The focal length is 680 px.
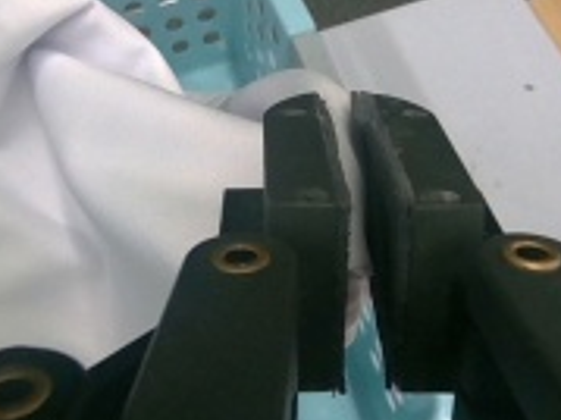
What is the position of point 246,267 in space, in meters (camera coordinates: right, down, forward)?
(-0.004, 0.006, 0.074)

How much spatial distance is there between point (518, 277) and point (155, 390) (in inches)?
1.52

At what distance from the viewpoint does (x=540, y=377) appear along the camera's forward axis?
0.06 meters

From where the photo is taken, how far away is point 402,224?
82mm

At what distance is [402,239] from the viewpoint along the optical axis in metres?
0.08

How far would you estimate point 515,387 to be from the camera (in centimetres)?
6.5

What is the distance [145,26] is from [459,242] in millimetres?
247

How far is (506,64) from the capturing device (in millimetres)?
331

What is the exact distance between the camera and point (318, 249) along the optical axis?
0.271ft

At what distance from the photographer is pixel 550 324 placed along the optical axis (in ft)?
0.21

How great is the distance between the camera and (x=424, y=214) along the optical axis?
0.08 meters

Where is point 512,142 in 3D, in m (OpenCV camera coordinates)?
(0.108, -0.032, 0.314)

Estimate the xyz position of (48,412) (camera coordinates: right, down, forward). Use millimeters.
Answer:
(-20, 18, 61)

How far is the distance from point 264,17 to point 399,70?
9.3 cm

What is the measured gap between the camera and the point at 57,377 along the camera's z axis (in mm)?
65
